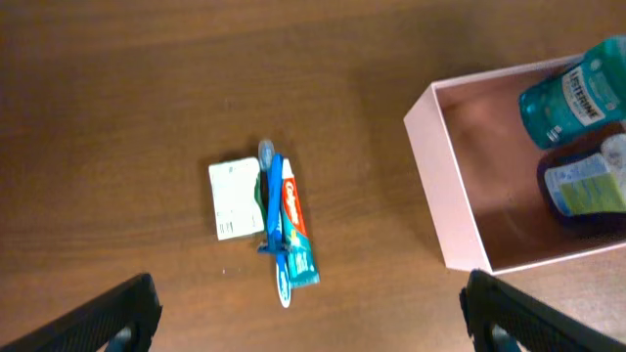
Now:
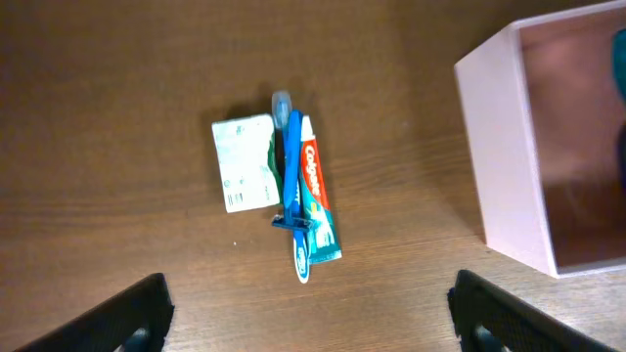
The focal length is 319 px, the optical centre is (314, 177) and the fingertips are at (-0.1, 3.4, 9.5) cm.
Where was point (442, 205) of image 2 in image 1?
[404, 232]
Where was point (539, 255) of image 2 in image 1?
[478, 258]
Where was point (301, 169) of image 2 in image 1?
[282, 202]
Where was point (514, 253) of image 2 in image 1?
[465, 264]
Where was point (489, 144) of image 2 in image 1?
[432, 177]
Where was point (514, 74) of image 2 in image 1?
[440, 123]
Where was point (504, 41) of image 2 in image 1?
[428, 99]
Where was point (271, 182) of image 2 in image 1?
[257, 212]
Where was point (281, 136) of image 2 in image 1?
[265, 175]
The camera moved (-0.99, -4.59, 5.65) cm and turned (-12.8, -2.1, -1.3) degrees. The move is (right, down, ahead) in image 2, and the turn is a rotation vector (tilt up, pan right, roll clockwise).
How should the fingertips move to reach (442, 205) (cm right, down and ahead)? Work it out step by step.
Same point in image 1: (404, 232)
Lens distortion: small
With the camera's turn undone = (404, 232) rotated by (12.8, 2.1, 1.3) degrees = (415, 163)
Parallax in y = 163 - 205 = -42 px
Pixels from centre = 163 - 177 = -14 px
Depth = (focal length * move down - pixels from centre * move ahead) / parallax = (319 * (-4.59) - (-14) * 5.65) / (-42) = (-1464.21 - (-79.1)) / (-42) = -1385.11 / (-42) = 33.0 cm
Right of the camera = (x - centre x) * depth / focal length = (442 - 314) * 33.0 / 319 = 13.2 cm
Down from the camera = (y - centre y) * depth / focal length = (205 - 177) * 33.0 / 319 = 2.9 cm
From the fingertips = (right, down, depth) - fingertips = (13.2, 2.9, 33.0) - (-0.1, 3.4, 9.5) = (13.3, -0.5, 23.5) cm
Would closing now pinch that exact spot? no
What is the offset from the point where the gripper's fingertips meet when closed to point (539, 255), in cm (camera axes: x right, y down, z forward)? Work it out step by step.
Same point in image 1: (478, 258)
Lens distortion: small
With the camera's turn undone = (478, 258) rotated by (12.8, 2.1, 1.3) degrees = (486, 190)
Parallax in y = 190 - 255 = -65 px
Pixels from centre = 190 - 177 = 13 px
Depth = (focal length * move down - pixels from centre * move ahead) / parallax = (319 * (-4.59) - 13 * 5.65) / (-65) = (-1464.21 - 73.45) / (-65) = -1537.66 / (-65) = 23.7 cm
Right of the camera ≈ 16.9 cm
Down from the camera ≈ 5.8 cm
From the fingertips = (right, down, depth) - fingertips = (16.9, 5.8, 23.7) - (-0.1, 3.4, 9.5) = (17.0, 2.4, 14.2) cm
Would closing now pinch that exact spot? no
